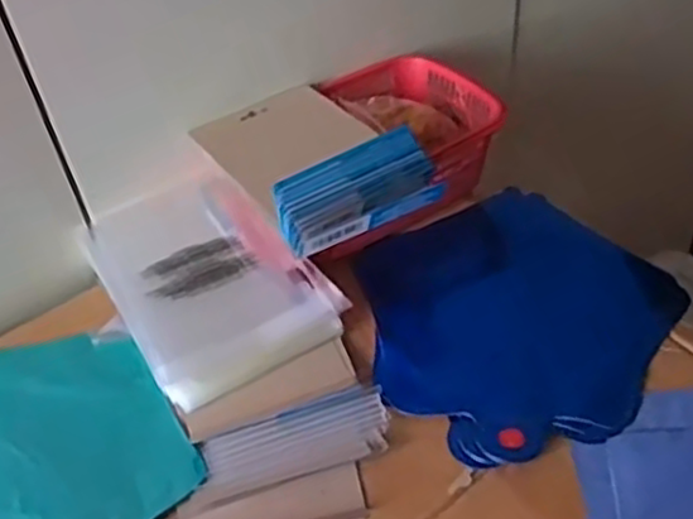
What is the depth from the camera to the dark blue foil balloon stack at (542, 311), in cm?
61.8
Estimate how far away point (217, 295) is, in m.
0.62
